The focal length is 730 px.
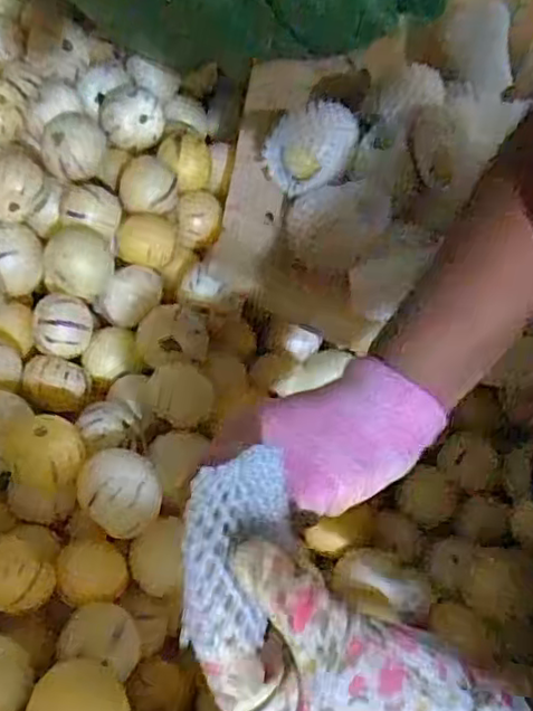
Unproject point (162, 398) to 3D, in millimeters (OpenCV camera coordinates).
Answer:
(-72, 31, 496)

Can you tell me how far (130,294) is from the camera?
54.2cm

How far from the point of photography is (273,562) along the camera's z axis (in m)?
0.267

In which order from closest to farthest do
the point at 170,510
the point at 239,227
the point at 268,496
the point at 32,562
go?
the point at 268,496 → the point at 32,562 → the point at 170,510 → the point at 239,227

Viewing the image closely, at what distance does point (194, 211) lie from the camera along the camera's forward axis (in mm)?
599

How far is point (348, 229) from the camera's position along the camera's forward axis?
0.598m

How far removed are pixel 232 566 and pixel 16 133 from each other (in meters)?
0.438

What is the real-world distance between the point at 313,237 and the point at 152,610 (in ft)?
1.042

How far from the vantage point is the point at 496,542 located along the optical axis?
0.555 m

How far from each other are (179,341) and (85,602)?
0.643 feet

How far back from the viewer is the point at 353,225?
596mm

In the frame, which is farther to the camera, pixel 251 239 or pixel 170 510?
pixel 251 239

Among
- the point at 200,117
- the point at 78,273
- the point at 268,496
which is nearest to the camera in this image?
the point at 268,496

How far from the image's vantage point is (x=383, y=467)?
354mm

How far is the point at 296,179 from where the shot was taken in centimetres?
58.7

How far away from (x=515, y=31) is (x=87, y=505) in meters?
0.518

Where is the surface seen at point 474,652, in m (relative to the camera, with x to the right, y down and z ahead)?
(0.147, 0.211, 0.509)

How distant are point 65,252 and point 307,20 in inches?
9.10

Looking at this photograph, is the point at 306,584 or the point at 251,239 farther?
the point at 251,239

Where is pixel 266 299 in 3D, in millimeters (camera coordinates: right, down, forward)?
(-1, -40, 548)

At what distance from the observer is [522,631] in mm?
519

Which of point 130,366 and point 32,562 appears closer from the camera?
point 32,562

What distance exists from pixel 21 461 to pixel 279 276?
0.228 meters
